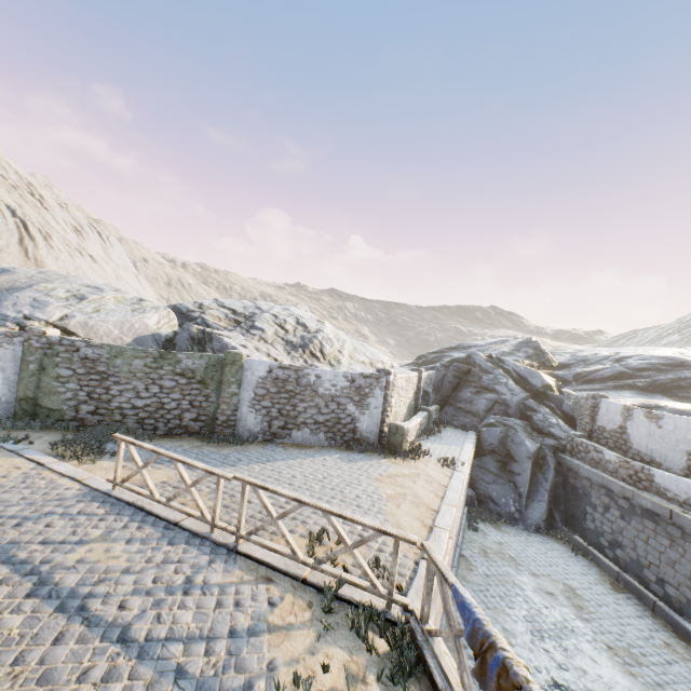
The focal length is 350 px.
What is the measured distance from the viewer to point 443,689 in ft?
13.0

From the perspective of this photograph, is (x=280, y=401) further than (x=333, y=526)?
Yes

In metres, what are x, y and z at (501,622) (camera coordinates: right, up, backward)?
(4.43, -7.87, -9.82)

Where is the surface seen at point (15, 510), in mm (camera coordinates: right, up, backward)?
(-6302, -3146, -6602)

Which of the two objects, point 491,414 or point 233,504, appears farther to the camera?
point 491,414

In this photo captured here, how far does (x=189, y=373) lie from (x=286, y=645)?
9.71 m

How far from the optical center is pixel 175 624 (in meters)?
4.53

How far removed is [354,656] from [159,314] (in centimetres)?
1611

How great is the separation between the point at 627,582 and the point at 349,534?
11.8 m

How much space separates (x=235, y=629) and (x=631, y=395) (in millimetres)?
26402

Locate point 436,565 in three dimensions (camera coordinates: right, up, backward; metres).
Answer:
(1.21, -2.92, -4.60)

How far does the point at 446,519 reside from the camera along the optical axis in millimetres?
8203

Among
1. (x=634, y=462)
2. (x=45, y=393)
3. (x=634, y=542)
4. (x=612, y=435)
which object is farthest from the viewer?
(x=612, y=435)

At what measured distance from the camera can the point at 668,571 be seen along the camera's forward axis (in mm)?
11141

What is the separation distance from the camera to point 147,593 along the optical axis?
4.99 meters

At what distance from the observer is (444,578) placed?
4.38 meters

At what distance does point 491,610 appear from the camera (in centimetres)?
1024

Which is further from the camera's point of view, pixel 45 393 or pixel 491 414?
pixel 491 414

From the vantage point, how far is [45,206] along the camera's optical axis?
4725 cm

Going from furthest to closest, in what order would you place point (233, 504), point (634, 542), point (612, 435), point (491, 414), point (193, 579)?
point (491, 414), point (612, 435), point (634, 542), point (233, 504), point (193, 579)

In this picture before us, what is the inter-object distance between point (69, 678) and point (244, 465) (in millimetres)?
6586

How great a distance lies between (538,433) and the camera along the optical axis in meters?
18.1

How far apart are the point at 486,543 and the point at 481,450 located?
5.23m
